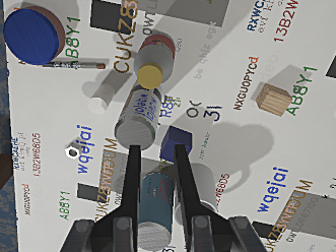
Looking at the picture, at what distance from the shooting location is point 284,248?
0.644m

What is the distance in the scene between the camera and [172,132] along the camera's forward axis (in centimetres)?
48.1

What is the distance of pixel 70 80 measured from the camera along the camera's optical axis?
0.464 m

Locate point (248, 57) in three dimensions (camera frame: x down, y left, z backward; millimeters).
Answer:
(-107, -122, -424)

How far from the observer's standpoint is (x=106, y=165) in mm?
558

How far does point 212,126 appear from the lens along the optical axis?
19.44 inches

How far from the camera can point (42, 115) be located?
50.4cm

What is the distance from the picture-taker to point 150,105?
1.238 feet

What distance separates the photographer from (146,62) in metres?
0.325

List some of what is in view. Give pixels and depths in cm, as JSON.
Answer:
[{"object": "cylinder", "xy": [100, 99], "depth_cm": 41.9}, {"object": "bottle", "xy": [154, 60], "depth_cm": 32.9}, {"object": "block", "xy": [174, 138], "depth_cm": 47.0}, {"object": "pencil", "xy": [74, 65], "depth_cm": 43.9}, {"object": "can", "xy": [139, 117], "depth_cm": 34.1}]

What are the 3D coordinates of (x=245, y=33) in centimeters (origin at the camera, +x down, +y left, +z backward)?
(-13.7, -11.4, -40.6)
